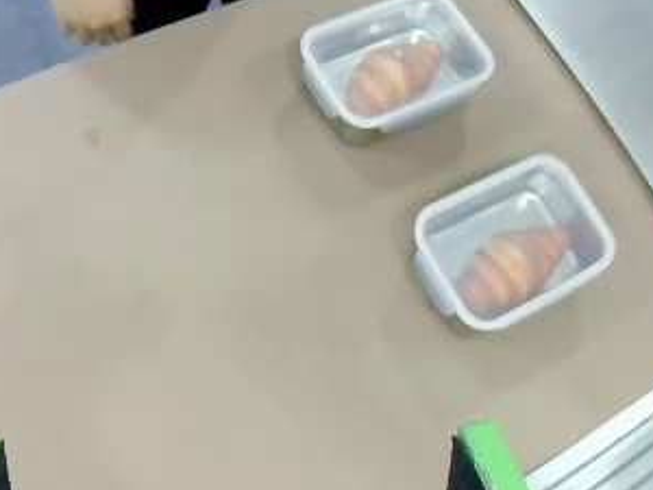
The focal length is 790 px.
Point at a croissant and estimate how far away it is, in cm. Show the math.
Position in the image: (514, 264)
Edges: (494, 236), (533, 294)
Size in pixels = √((533 - 494)² + (294 - 236)²) = 70 px
Real size ≈ 6.8 cm
Distance = focal length × real size / size in pixels = 790 × 6.8 / 70 = 76.7 cm
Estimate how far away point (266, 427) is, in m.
0.703
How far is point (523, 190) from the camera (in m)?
0.785
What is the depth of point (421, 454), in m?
0.696
